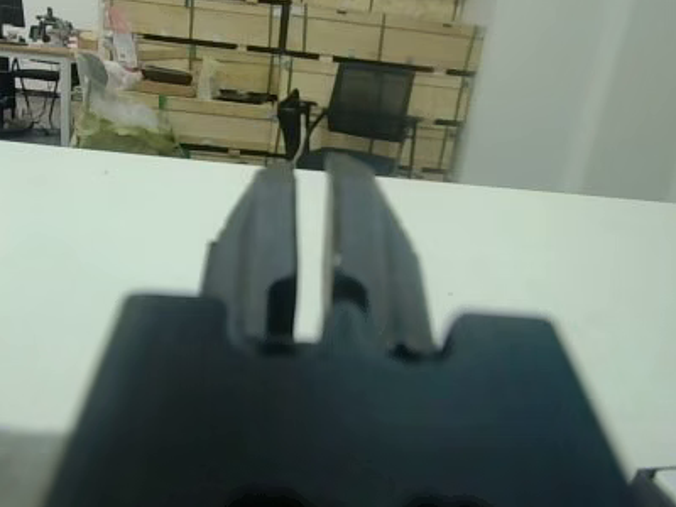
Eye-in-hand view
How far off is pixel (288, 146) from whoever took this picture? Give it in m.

2.79 metres

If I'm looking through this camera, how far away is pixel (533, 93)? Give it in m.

2.56 metres

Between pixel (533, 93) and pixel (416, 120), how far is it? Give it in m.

0.60 metres

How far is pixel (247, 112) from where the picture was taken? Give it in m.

2.94 metres

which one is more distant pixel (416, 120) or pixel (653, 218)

pixel (416, 120)

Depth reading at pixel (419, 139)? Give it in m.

2.82 metres

